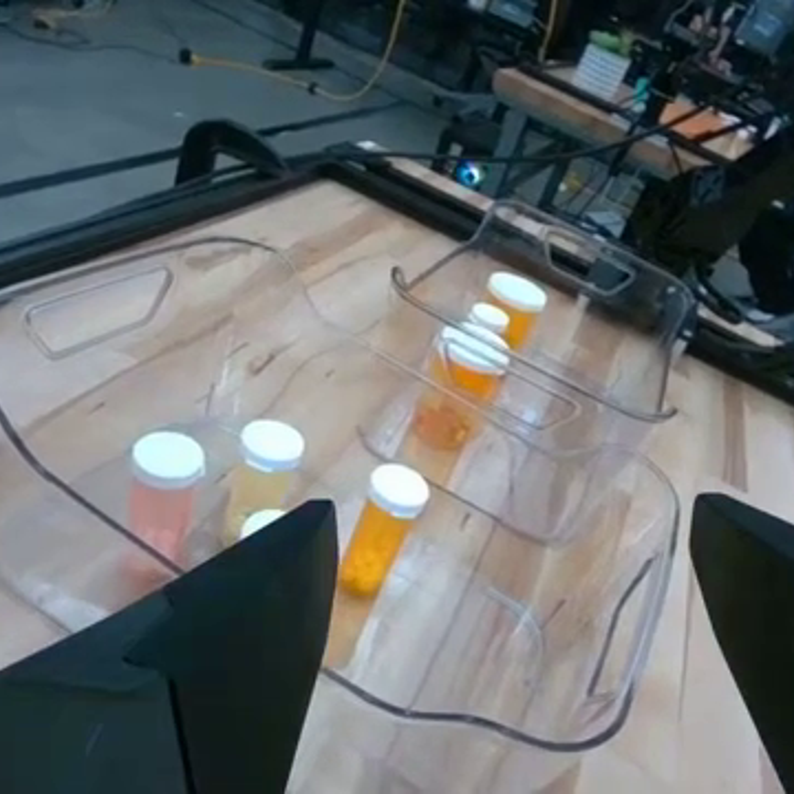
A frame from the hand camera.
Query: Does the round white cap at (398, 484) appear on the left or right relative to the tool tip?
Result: My answer: left.
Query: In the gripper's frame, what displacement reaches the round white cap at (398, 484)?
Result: You'd move 0.032 m left, 0.085 m down and 0.186 m forward.
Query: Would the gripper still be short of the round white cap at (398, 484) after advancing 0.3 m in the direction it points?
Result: no
